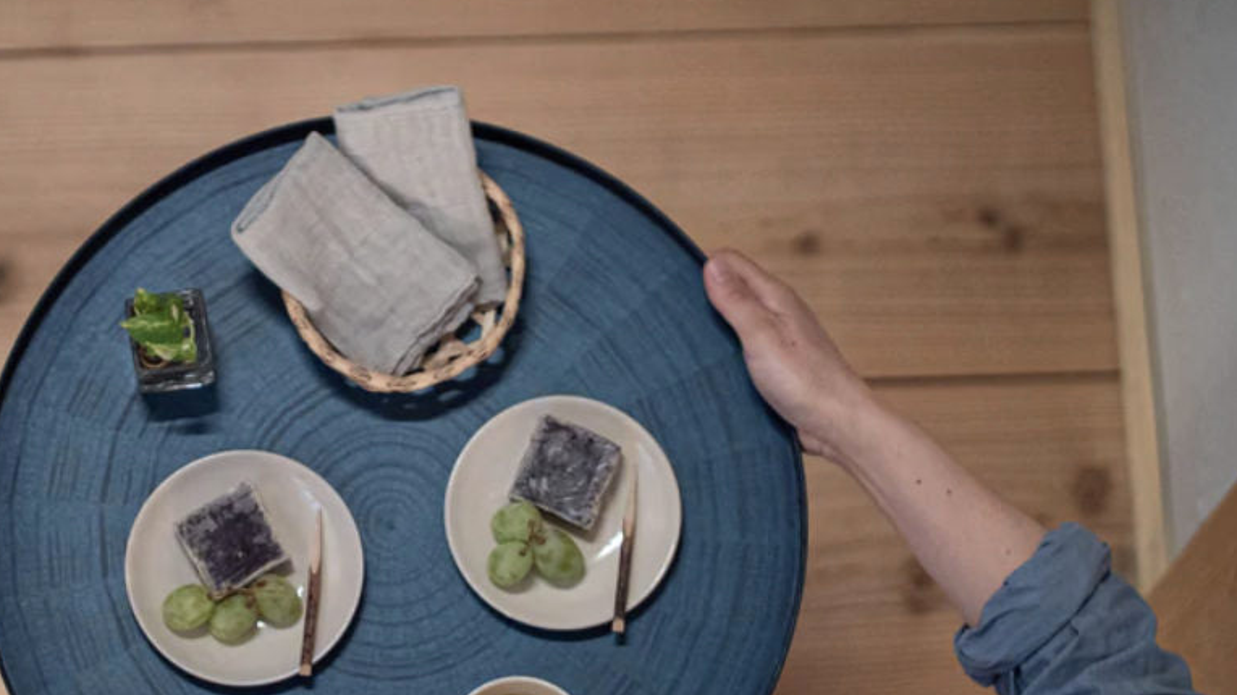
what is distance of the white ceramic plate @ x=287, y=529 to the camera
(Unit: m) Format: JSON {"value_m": 0.892}
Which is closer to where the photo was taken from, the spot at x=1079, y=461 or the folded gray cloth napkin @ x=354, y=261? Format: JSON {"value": "folded gray cloth napkin @ x=354, y=261"}
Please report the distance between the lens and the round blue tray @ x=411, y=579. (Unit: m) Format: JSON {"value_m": 0.905}
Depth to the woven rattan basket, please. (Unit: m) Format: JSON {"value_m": 0.899}
